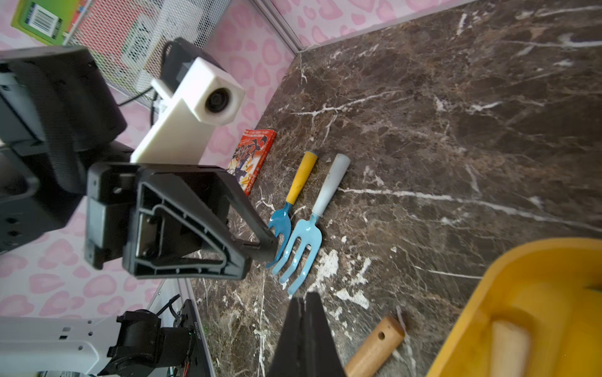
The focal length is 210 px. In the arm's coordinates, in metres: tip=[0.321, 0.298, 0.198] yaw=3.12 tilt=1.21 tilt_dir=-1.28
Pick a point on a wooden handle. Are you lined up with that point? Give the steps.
Wooden handle: pixel (387, 335)
Going straight down, the gripper lands at: (424, 336)
Offset right in the image ≈ -0.028 m
Offset up in the image ≈ 0.000 m
Image right, in the arm's axes = (cos(yaw), sin(yaw)) = (cos(3.12), sin(3.12)) = (-1.000, 0.022)
Image up, in the arm's axes = (-sin(yaw), cos(yaw)) = (-0.022, -1.000)
Move = offset right × image right + offset up × image up = -0.028 × (-1.000, 0.022) + 0.000 × (-0.022, -1.000) = (0.028, -0.001) m
Goal = tip + move = (0.321, 0.298) + (0.028, -0.001) = (0.349, 0.297) m
Length of the move = √(0.028² + (-0.001)²) = 0.028 m
Lined up (within 0.02 m)? 0.028 ≥ 0.02, so no
